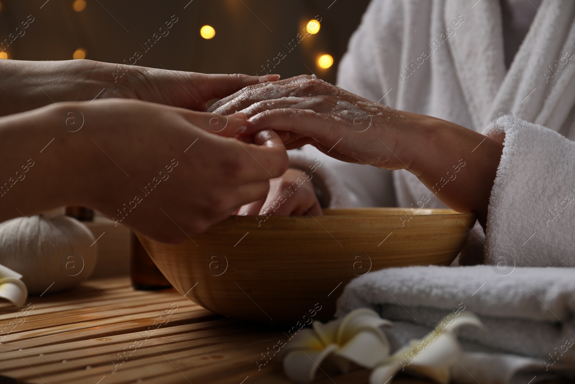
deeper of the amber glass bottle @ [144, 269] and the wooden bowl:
the amber glass bottle
